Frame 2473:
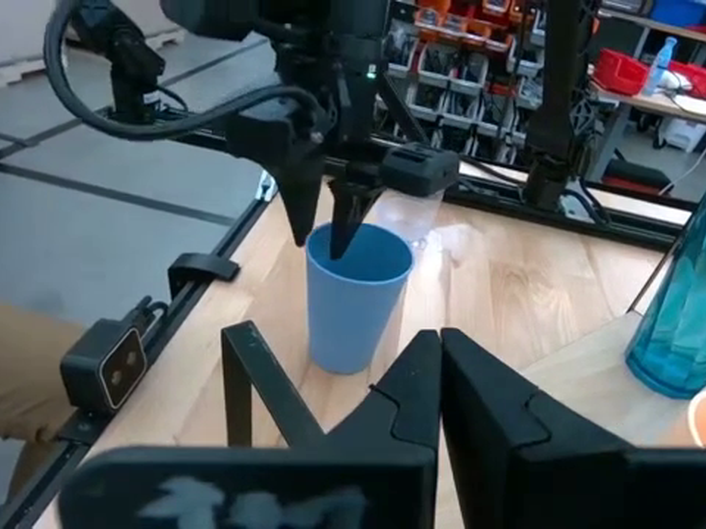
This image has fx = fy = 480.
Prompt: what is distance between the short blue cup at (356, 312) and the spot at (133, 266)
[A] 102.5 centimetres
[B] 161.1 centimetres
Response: [B]

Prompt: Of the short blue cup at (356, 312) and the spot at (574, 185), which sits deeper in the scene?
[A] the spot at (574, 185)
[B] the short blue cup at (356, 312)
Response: [A]

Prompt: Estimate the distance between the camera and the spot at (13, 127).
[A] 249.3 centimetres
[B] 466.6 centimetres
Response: [A]

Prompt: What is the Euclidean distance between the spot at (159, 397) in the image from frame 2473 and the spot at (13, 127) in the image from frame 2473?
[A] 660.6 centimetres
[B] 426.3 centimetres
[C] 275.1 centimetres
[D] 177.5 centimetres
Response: [C]

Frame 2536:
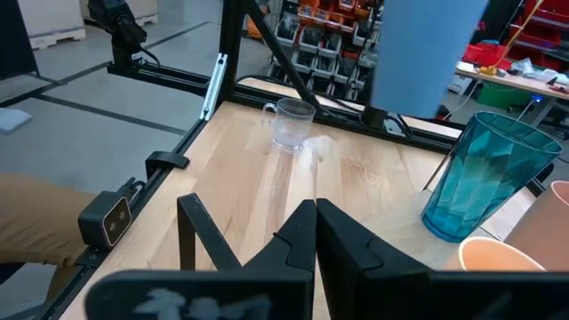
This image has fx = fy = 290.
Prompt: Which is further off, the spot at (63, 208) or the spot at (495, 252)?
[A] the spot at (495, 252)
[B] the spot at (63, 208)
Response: [B]

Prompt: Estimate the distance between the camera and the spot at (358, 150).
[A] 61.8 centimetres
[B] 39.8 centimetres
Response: [A]

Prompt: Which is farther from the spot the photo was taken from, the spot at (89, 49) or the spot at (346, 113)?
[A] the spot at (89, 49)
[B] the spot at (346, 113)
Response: [A]

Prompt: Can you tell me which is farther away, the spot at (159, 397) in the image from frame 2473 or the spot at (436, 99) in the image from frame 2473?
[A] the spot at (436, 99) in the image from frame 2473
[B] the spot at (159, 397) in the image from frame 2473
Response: [A]

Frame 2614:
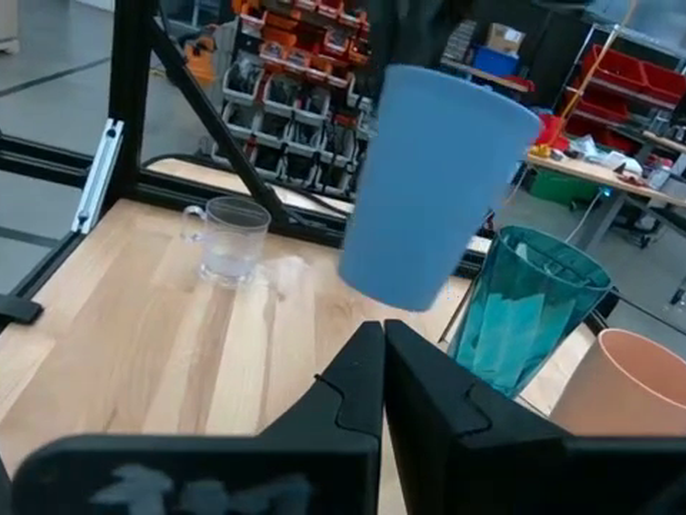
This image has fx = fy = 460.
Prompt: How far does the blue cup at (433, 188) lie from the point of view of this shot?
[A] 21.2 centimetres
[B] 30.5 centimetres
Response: [A]

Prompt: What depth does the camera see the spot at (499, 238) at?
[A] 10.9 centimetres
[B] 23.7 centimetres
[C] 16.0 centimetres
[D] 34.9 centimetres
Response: [D]

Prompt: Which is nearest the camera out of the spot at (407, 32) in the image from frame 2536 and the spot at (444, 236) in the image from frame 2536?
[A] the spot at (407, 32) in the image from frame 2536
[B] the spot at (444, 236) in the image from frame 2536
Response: [A]

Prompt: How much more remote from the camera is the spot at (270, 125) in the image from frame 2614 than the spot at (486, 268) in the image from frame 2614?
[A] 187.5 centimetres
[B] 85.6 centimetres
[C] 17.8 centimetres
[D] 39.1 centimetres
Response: [A]

